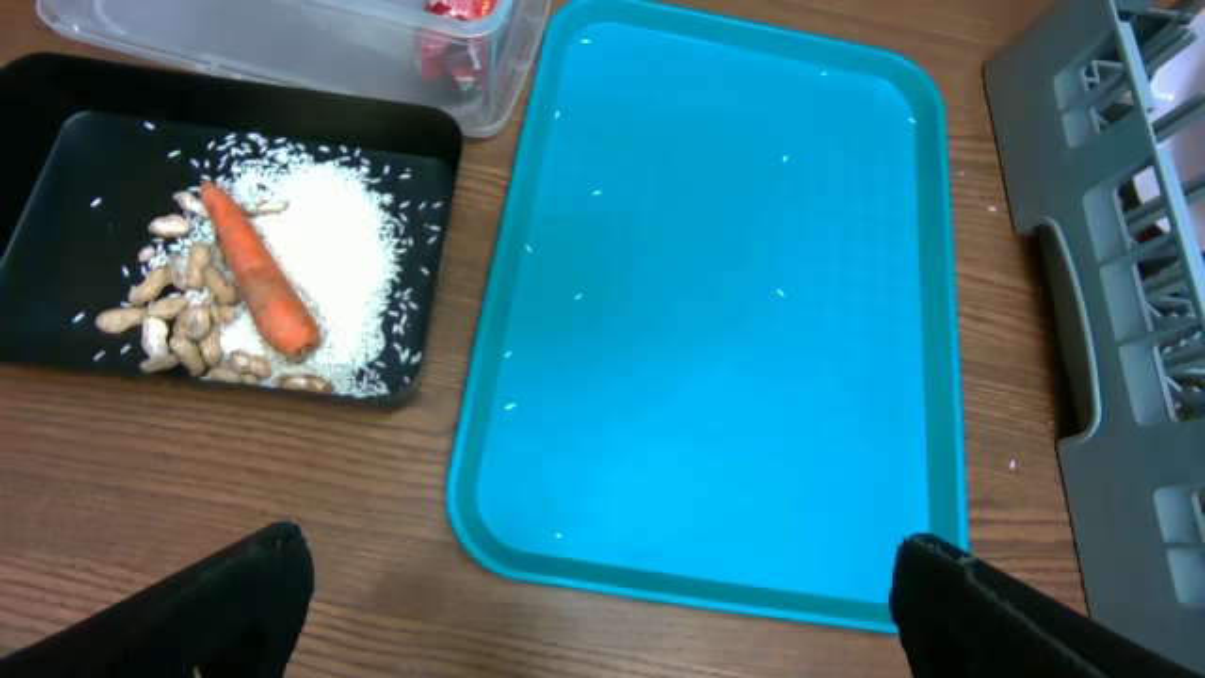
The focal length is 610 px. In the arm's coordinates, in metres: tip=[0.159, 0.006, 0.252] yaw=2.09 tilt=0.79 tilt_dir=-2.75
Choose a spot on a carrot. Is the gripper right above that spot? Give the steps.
Carrot: at (262, 292)
Going straight down, the gripper lands at: (538, 551)
Error right in the picture ≈ -0.158 m
Error up in the picture ≈ 0.133 m
Picture right, in the arm's axes = (cos(yaw), sin(yaw)) = (cos(2.09), sin(2.09)) = (-0.496, 0.868)
Picture up, in the arm's axes = (-sin(yaw), cos(yaw)) = (-0.868, -0.496)
Move = error right × picture right + error up × picture up = -0.158 × (-0.496, 0.868) + 0.133 × (-0.868, -0.496) = (-0.037, -0.203) m
Target = tip + move = (0.159, 0.006) + (-0.037, -0.203) = (0.122, -0.197) m
Length of the move = √((-0.037)² + (-0.203)²) = 0.206 m
Lined up (within 0.02 m)? 0.206 ≥ 0.02, so no
